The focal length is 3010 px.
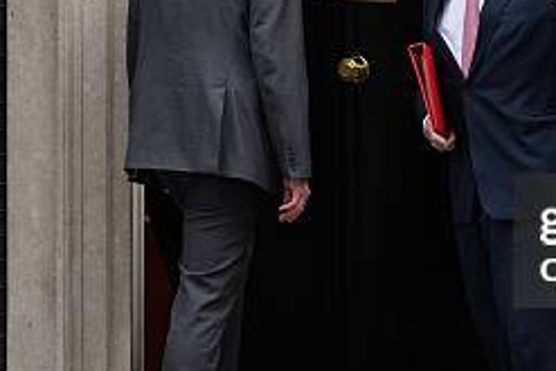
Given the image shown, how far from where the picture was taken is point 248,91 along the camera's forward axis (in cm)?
830

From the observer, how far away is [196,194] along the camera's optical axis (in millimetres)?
8363

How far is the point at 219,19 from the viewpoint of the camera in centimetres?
829

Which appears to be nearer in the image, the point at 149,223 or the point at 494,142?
the point at 494,142

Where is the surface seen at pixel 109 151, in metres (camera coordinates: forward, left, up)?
(8.83, 0.49, 0.10)

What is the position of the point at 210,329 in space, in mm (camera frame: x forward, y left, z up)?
(8366, 186, -398)

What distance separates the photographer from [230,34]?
831 centimetres

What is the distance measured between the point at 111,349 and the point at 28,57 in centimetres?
89

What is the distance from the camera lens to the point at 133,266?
8.95 meters

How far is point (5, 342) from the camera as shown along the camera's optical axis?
8.95 meters

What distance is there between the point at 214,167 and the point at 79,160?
69 centimetres

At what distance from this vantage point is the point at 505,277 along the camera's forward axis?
27.2ft

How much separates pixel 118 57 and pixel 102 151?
280 mm

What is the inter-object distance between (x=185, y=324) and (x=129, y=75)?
0.74 meters

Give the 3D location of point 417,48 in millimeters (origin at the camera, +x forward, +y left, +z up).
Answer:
(8335, -386, 380)

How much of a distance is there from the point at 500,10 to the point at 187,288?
3.81ft

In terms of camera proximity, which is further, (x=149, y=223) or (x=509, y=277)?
(x=149, y=223)

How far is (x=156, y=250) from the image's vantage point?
10.7 metres

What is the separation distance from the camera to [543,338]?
27.1 feet

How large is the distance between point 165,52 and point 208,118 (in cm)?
23
